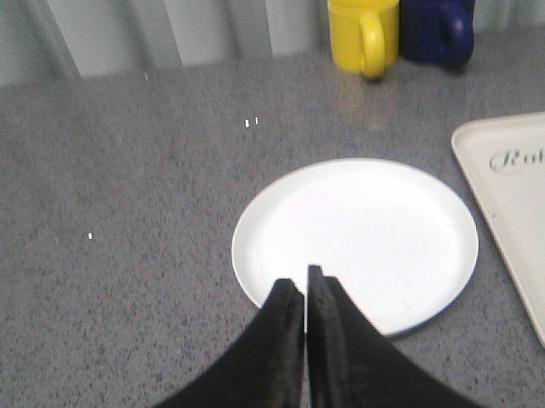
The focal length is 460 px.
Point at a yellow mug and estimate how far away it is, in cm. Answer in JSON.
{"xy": [364, 23], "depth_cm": 53.1}
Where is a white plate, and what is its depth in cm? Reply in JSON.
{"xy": [384, 229], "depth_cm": 37.7}
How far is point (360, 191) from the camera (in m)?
0.411
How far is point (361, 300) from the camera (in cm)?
32.9
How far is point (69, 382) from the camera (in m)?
0.316
